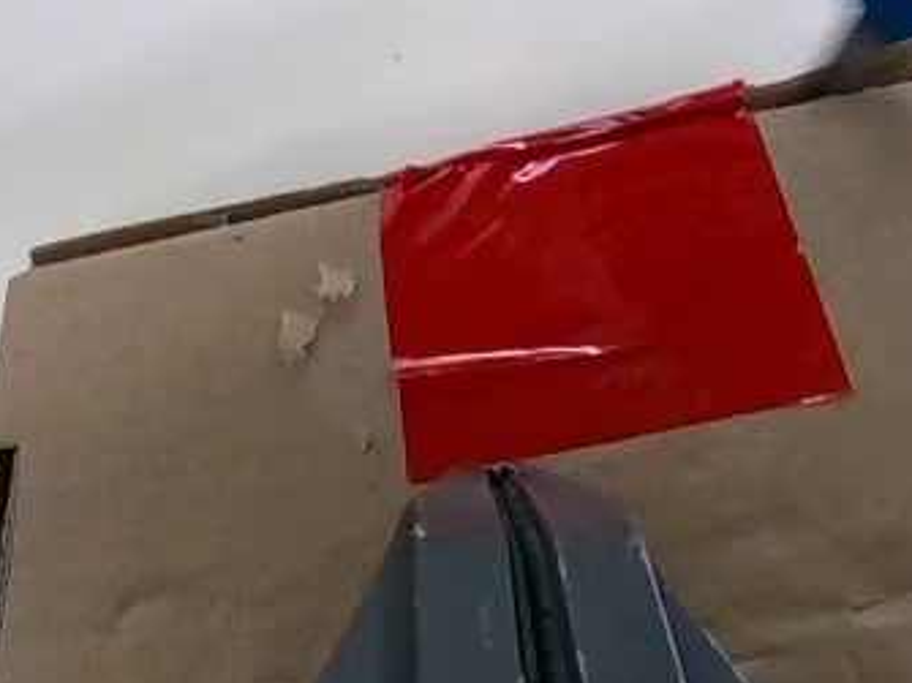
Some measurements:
**Not the length, the width: how wide is the red tape?**
5 centimeters.

**Give the depth of the red tape relative to the camera.**
12 centimeters.

